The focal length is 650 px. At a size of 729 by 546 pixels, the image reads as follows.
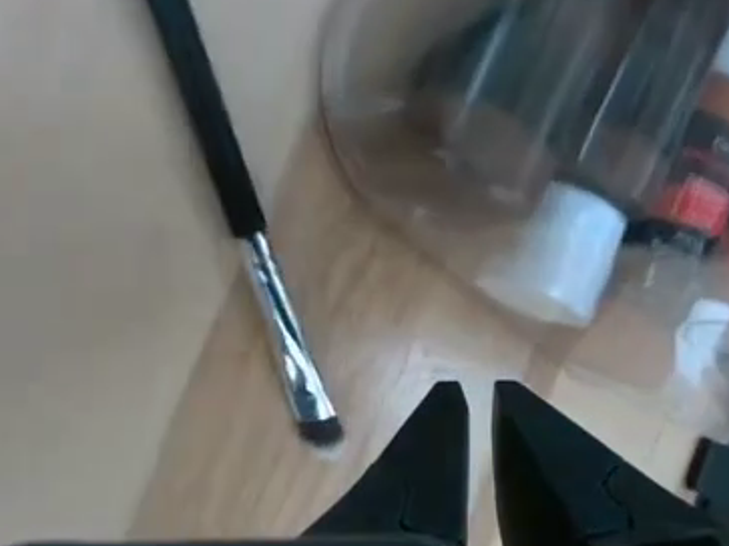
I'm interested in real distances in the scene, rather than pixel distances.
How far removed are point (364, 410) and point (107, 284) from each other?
0.206 feet

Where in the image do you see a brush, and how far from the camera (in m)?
[231,189], 0.118 m

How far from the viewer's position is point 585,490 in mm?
66

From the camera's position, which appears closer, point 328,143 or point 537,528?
point 537,528

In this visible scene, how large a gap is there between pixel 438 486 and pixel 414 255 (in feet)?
0.280

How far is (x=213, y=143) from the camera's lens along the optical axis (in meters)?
0.115

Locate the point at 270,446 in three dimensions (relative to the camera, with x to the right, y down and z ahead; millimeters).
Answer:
(-19, 36, 135)

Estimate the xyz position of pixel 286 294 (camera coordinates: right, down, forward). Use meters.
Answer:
(-0.015, 0.004, 0.128)

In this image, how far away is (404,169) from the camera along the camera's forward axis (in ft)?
0.451

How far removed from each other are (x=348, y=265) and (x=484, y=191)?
0.033m

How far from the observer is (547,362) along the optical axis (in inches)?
6.93

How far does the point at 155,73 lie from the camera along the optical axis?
0.111 metres

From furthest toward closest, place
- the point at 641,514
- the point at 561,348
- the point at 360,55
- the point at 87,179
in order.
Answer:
the point at 561,348
the point at 360,55
the point at 87,179
the point at 641,514

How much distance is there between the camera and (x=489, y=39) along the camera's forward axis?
5.17 inches

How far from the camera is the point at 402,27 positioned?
0.132 m

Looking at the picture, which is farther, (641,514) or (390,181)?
(390,181)

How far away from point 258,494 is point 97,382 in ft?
0.138

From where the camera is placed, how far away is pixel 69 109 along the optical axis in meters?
0.105
